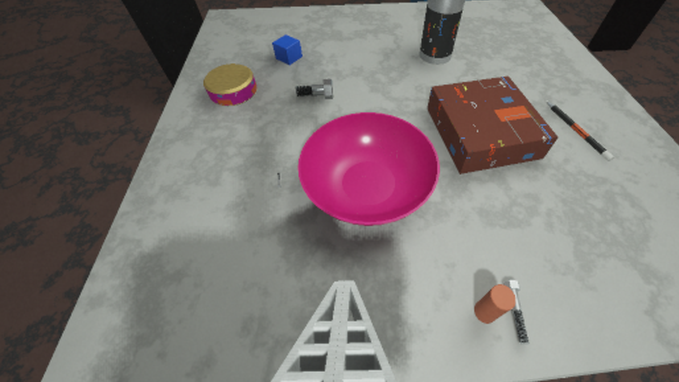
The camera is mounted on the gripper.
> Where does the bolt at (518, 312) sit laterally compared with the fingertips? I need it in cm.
17.6cm to the right
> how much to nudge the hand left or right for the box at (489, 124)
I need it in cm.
19.5cm to the right
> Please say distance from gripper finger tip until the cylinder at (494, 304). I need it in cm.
21.5cm
